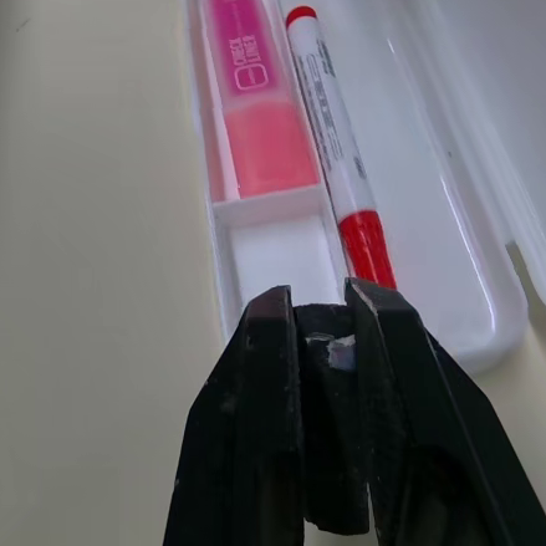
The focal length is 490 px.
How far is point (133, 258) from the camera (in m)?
0.167
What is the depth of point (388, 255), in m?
0.163
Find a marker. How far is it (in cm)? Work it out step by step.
Pixel: (326, 117)
Edges: (318, 154), (356, 144)
Apparent size = sqrt((356 - 318)^2 + (154 - 144)^2) = 39 px
Physical size ≈ 1.3 cm
Distance from the camera = focal length * physical size / apparent size = 490 * 1.3 / 39 = 16.3 cm
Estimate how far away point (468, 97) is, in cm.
17.3
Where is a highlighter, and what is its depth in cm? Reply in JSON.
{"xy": [250, 110], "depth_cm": 17.4}
